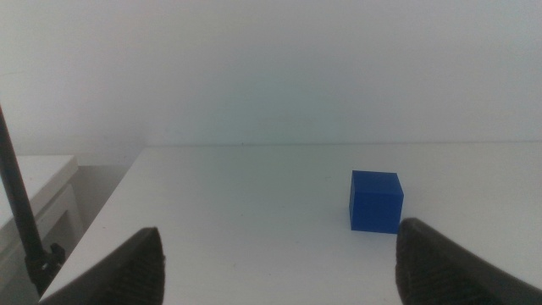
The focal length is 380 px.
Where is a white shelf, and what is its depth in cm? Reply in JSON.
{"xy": [34, 181], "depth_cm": 54.1}
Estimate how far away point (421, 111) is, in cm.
62.2
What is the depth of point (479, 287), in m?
0.078
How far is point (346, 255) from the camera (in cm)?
39.6
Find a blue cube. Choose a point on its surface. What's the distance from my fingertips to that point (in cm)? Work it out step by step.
Where the fingertips would meet: pixel (283, 252), depth ~ 11.9 cm
Blue cube: pixel (374, 201), depth ~ 41.0 cm
Forward = object depth - fingertip depth = 41.0 - 11.9 = 29.1 cm
Right of the fingertips ~ 10.7 cm
Down from the fingertips ~ 2.1 cm
Distance = sqrt(forward**2 + right**2 + down**2) = sqrt(29.1**2 + 10.7**2 + 2.1**2) = 31.1 cm
